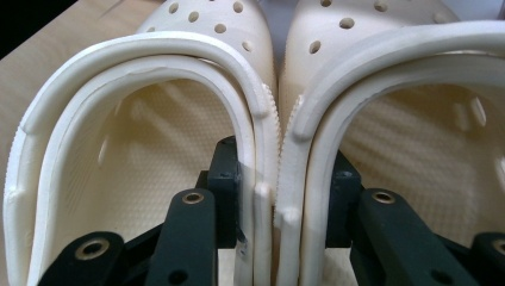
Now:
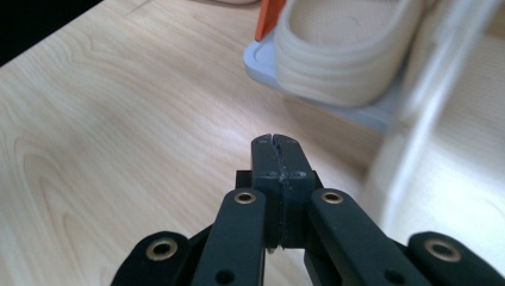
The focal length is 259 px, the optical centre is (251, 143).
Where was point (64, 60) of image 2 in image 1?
[43, 66]
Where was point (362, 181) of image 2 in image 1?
hidden
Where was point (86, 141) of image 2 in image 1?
hidden
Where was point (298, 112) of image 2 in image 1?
hidden
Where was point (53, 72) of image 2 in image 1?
[33, 78]
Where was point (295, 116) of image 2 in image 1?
hidden
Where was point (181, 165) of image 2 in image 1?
hidden
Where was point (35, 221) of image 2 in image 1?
hidden
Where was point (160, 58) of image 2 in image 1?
hidden
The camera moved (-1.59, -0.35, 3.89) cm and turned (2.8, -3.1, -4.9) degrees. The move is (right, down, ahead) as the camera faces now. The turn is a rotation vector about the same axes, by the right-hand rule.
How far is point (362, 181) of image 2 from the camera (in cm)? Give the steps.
Same point in image 1: hidden, so can't triangulate
Estimated depth: about 16.4 cm
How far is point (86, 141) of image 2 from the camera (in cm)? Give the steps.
Same point in image 1: hidden, so can't triangulate
Estimated depth: about 22.8 cm
